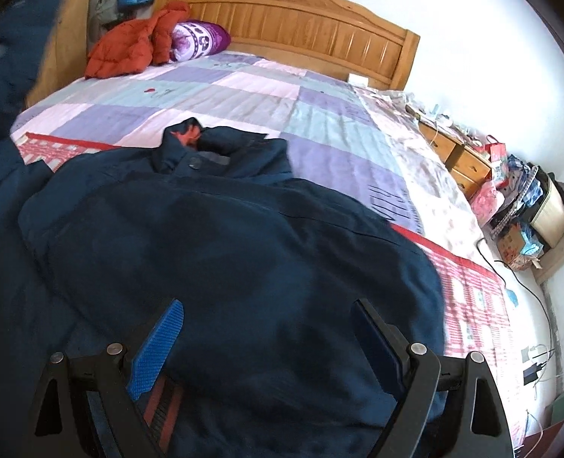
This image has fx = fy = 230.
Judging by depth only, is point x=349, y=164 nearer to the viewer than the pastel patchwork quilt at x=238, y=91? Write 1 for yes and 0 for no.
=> 1
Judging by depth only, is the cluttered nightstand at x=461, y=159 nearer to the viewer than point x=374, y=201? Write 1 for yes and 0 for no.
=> 0
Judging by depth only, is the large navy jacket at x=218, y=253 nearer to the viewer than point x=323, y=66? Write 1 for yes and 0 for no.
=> 1
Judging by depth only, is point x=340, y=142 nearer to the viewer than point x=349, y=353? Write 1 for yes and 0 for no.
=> 0
